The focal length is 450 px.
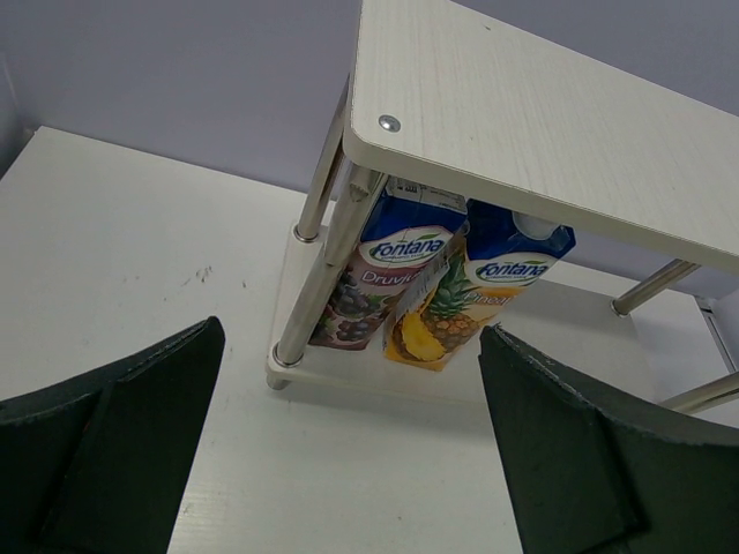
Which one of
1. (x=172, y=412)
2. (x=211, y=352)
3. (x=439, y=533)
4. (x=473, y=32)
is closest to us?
(x=172, y=412)

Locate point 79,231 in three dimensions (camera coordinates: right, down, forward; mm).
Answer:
(-334, -56, 518)

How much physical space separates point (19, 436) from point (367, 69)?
0.238 metres

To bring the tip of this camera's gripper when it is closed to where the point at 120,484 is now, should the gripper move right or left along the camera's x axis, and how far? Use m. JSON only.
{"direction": "left", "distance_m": 0.044}

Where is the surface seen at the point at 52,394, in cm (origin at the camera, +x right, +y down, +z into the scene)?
(-6.1, 2.2, 8.6)

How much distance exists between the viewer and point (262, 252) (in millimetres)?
584

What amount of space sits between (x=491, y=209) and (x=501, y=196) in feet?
0.295

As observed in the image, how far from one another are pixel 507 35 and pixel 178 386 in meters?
0.349

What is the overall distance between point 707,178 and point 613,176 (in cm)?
10.0

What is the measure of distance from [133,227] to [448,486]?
0.474m

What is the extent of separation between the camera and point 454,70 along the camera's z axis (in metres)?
0.283

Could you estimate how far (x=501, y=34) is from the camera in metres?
0.340

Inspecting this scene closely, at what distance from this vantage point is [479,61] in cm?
30.3

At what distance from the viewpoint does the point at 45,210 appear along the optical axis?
0.518m

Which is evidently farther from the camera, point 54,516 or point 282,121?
point 282,121

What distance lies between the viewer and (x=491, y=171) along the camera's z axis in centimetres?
23.7

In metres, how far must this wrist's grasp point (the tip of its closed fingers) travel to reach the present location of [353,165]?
0.123

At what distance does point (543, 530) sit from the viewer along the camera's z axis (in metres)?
0.096

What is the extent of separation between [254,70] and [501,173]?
395 millimetres

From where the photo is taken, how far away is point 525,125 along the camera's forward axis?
275 mm

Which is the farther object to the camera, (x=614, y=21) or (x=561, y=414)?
(x=614, y=21)

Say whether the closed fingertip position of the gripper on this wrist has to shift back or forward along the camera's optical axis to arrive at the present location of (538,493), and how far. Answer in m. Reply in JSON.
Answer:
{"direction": "back", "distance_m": 0.051}

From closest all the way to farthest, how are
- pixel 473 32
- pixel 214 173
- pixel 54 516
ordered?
pixel 54 516, pixel 473 32, pixel 214 173

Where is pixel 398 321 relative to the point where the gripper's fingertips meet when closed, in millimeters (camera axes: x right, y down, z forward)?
(37, 24, 302)

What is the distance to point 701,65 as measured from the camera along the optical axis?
50.5 cm

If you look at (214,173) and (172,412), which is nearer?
(172,412)

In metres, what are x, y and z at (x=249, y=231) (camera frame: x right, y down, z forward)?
(-0.155, -0.064, 0.596)
